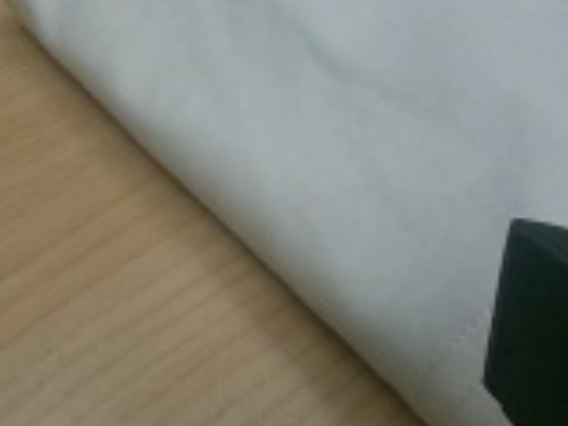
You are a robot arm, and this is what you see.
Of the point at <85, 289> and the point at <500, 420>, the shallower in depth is the point at <500, 420>.
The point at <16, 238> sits 17.4 cm from the camera.
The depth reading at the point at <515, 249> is 9.8 cm.
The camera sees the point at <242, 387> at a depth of 15.2 cm.
